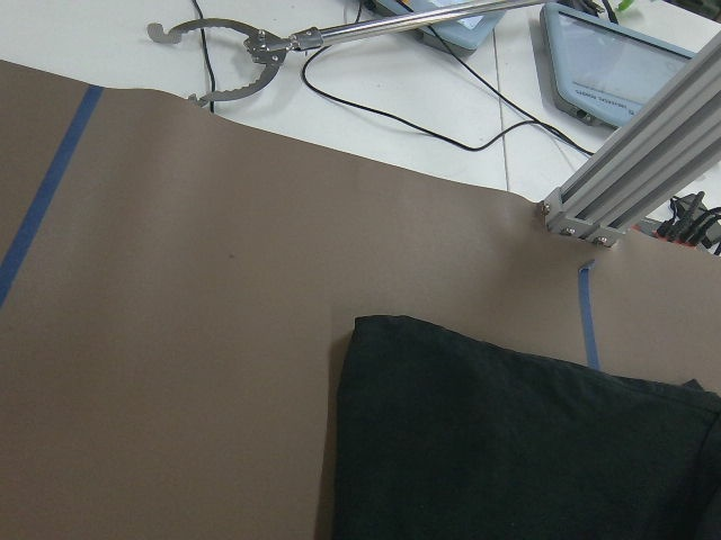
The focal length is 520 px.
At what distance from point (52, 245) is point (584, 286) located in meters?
0.388

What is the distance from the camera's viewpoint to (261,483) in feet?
0.945

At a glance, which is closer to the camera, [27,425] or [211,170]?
[27,425]

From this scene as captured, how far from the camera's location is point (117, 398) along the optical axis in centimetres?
28.6

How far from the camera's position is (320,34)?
58.6 cm

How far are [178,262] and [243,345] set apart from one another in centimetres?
6.9

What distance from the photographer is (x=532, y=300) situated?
0.409 meters

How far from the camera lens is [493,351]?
1.204ft

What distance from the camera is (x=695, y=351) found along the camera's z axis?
1.435 feet

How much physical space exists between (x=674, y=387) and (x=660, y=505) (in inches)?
3.61

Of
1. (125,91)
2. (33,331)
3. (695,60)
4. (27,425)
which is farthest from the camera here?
(125,91)

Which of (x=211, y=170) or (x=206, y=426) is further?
(x=211, y=170)

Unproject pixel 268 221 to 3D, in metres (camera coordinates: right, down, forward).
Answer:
(-0.065, -0.037, 0.370)

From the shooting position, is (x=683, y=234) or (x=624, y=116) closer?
(x=683, y=234)

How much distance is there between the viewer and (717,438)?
1.268 ft

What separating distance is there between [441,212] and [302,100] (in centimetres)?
25.0

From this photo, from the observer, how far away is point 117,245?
12.90 inches

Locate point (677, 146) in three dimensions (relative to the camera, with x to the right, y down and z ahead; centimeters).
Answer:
(21.1, -8.5, 34.9)

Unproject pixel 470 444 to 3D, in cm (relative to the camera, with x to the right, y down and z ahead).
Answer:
(6.9, 10.9, 33.1)

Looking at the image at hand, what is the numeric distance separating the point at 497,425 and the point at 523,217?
18.6 centimetres

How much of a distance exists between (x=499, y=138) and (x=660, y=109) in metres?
0.316

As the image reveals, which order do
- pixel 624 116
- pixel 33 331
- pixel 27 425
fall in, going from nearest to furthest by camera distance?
1. pixel 27 425
2. pixel 33 331
3. pixel 624 116

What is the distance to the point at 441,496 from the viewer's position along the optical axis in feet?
1.023
